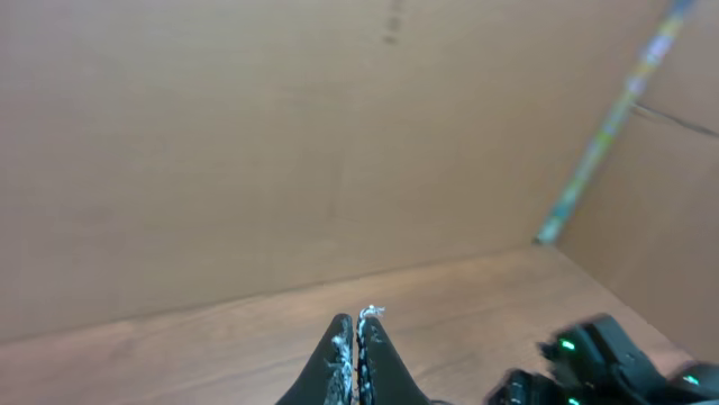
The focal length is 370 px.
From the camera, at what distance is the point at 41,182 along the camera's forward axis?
0.49 metres

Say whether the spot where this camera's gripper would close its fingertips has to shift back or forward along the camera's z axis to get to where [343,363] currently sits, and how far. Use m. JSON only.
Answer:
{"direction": "back", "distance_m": 0.027}

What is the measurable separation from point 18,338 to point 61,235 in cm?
21.7

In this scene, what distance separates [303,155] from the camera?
2.049 feet

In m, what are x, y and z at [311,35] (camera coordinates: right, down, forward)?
(-0.070, -0.240, 0.522)

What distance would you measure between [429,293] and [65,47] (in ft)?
2.52

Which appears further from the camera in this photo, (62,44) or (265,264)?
(265,264)

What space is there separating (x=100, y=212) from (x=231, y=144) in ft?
0.71

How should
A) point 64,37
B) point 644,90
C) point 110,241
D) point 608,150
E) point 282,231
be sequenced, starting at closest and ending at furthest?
point 64,37 → point 110,241 → point 282,231 → point 644,90 → point 608,150

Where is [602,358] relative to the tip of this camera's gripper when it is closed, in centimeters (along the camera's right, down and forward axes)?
(26.9, 13.8, 30.5)

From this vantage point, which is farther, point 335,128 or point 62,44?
point 335,128

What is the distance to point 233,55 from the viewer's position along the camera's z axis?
496 mm

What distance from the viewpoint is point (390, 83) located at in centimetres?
61.4

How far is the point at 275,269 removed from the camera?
2.432 ft

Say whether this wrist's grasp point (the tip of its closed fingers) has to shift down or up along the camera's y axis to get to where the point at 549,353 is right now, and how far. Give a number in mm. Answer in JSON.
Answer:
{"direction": "down", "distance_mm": 179}

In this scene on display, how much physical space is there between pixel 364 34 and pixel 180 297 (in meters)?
0.57

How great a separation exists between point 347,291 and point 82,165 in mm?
532

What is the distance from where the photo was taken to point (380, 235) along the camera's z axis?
0.81 meters

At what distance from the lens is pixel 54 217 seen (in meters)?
0.52

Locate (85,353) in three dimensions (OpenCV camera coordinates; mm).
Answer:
(-453, 248, 595)

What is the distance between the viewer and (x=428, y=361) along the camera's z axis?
2.271 feet

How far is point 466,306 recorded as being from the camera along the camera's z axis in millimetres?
833

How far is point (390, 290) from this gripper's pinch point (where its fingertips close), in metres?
0.76

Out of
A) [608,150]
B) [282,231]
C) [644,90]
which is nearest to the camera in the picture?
[282,231]

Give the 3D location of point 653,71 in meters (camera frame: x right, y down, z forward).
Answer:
(0.679, -0.305, 0.839)

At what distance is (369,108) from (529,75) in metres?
0.35

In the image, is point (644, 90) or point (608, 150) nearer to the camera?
point (644, 90)
